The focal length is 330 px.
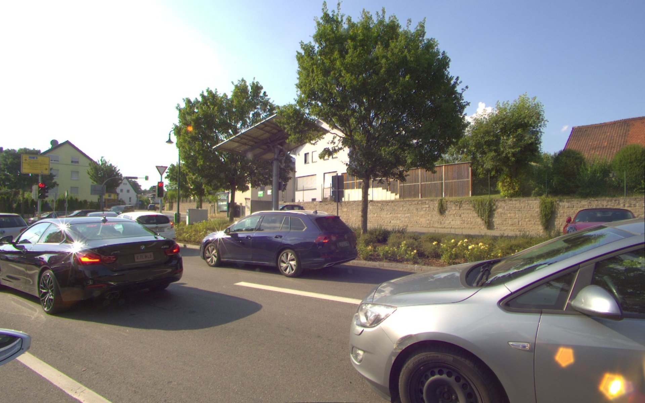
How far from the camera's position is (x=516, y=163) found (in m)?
21.7

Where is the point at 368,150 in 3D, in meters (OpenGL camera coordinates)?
(1.44, 1.74, -10.56)

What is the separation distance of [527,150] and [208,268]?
20543 mm

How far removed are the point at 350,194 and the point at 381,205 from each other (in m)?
6.60

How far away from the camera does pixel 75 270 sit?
176 inches

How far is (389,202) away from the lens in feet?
88.5

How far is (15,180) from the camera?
134ft

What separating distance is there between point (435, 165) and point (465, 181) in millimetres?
13589

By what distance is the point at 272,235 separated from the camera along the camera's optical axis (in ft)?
25.2

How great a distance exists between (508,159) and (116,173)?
5683cm

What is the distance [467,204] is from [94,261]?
71.0 ft

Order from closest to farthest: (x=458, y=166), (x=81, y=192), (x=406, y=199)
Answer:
(x=458, y=166), (x=406, y=199), (x=81, y=192)

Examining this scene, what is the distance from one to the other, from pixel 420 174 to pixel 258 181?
14.3 metres

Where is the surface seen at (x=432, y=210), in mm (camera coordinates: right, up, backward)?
(7976, -158, -23918)

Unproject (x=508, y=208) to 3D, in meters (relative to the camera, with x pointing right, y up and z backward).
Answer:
(11.32, -0.05, -20.14)

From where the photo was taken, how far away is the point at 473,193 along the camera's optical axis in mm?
26943

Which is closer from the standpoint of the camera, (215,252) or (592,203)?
(215,252)

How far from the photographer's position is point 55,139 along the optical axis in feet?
205

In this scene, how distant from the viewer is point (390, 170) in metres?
11.6

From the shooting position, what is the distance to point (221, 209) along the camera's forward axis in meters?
50.6

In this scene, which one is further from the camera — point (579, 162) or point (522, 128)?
point (522, 128)

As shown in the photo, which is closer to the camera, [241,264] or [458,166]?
[241,264]

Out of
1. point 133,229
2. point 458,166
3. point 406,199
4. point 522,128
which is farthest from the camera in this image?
point 406,199
